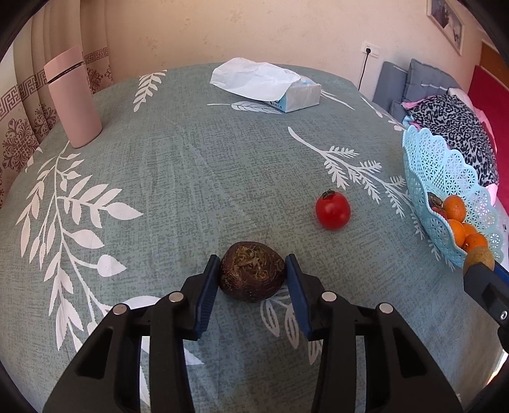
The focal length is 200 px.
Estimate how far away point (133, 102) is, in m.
0.274
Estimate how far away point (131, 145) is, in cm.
19.8
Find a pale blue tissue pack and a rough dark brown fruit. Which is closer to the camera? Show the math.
Pale blue tissue pack: pixel (301, 95), depth ≈ 25.1 cm
Rough dark brown fruit: pixel (252, 275), depth ≈ 10.3 cm
Depths: 10.3 < 25.1
Closer to the camera: rough dark brown fruit
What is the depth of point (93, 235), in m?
0.128
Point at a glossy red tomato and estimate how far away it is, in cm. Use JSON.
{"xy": [332, 210], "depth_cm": 13.7}
